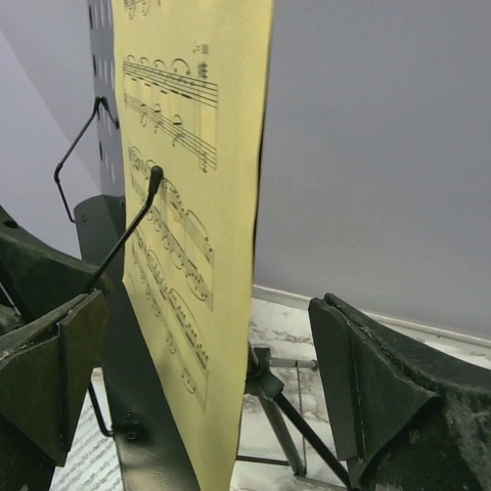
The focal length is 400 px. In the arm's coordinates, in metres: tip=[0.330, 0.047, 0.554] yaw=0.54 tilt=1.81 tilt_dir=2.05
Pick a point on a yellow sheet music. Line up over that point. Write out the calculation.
Yellow sheet music: at (191, 56)
Going straight down, the gripper lands at: (209, 301)
Offset right in the picture ≈ 0.018 m (as if seen from straight overhead; perspective puts the point's pixel left of the landing spot)
Offset up in the picture ≈ 0.034 m
Picture right, in the arm's axes = (cos(yaw), sin(yaw)) = (cos(0.54), sin(0.54)) = (0.858, 0.514)
Picture up, in the arm's axes = (-sin(yaw), cos(yaw)) = (-0.514, 0.858)
Move = offset right × picture right + offset up × picture up = 0.018 × (0.858, 0.514) + 0.034 × (-0.514, 0.858) = (-0.002, 0.038) m
New position = tip + move = (0.330, 0.047) + (-0.002, 0.038) = (0.328, 0.085) m
Length of the move = √((-0.002)² + 0.038²) = 0.038 m
Already lined up (within 0.02 m)? 0.038 ≥ 0.02, so no
